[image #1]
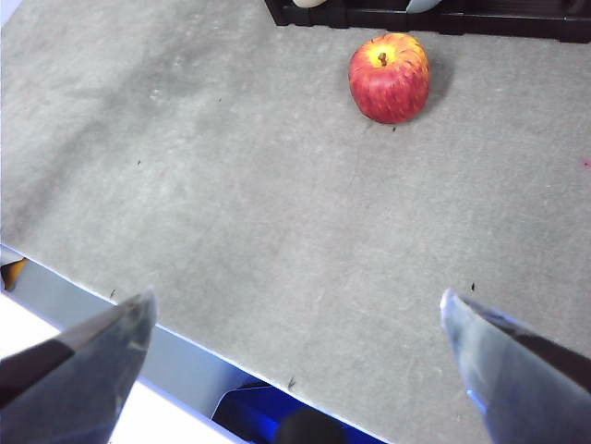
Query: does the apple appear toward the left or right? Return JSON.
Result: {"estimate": "right"}
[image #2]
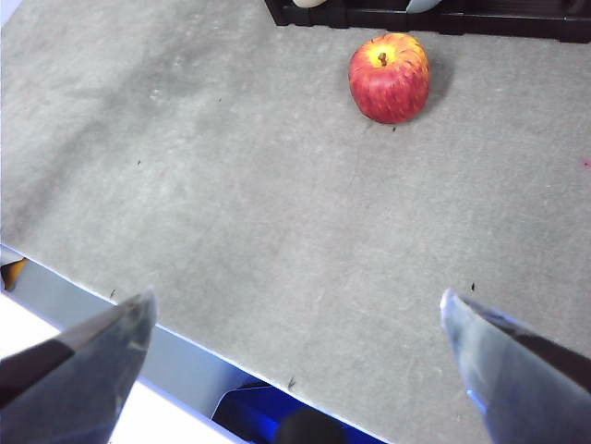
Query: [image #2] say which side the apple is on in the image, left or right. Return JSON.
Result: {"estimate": "right"}
